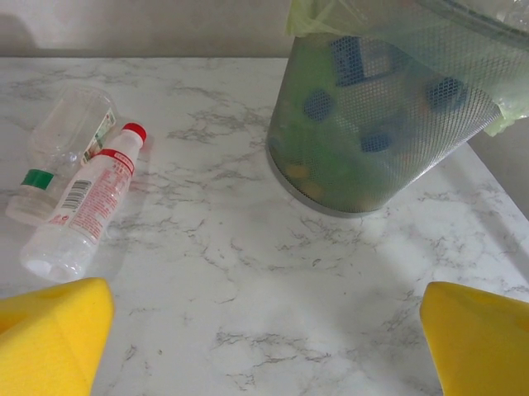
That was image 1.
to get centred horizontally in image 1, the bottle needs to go right.
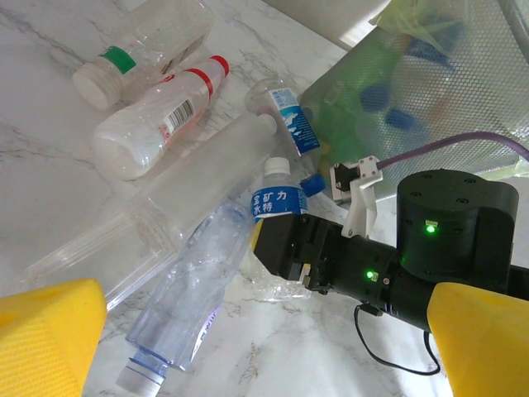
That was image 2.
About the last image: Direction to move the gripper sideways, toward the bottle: left.
